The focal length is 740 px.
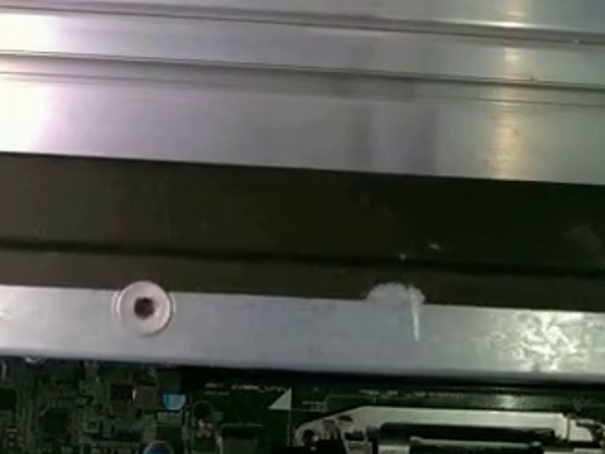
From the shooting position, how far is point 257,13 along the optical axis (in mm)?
240

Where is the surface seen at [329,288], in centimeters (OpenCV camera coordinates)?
(0.2, 0.6, 6.8)

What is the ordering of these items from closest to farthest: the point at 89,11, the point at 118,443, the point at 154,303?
the point at 154,303, the point at 118,443, the point at 89,11

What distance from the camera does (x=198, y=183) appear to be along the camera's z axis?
67 mm

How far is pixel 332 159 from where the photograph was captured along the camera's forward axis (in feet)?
0.798

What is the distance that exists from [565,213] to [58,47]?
20.1 cm

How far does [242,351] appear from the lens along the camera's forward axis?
67mm

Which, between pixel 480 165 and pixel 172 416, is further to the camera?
pixel 480 165

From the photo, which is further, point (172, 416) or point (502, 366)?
point (172, 416)

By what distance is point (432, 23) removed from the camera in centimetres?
24.6

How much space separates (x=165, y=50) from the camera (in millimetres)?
237

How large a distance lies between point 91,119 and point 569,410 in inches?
6.85

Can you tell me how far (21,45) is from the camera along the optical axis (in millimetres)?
232

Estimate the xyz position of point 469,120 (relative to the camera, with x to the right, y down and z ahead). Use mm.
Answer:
(56, -36, 250)

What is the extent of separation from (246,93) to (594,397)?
0.144m

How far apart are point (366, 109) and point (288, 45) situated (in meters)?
0.034

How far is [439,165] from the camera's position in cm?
24.6

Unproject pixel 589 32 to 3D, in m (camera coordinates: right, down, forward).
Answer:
(0.098, -0.067, 0.251)

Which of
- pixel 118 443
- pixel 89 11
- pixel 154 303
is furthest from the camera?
pixel 89 11

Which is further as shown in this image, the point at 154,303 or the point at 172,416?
the point at 172,416

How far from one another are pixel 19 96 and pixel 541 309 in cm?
20.6

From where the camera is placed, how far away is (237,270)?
0.067 m
